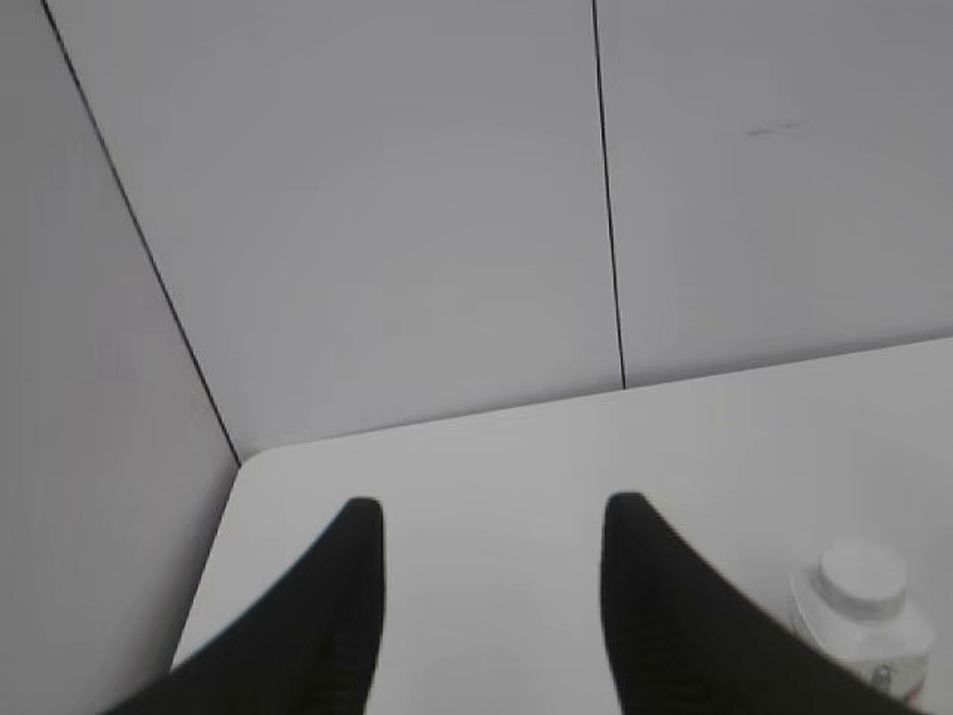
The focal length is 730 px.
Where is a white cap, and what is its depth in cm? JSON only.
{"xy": [861, 577], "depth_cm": 35.8}
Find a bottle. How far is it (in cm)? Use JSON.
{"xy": [852, 609], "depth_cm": 35.7}
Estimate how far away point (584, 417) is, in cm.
68.3
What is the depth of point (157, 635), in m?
0.561
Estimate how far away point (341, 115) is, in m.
0.582
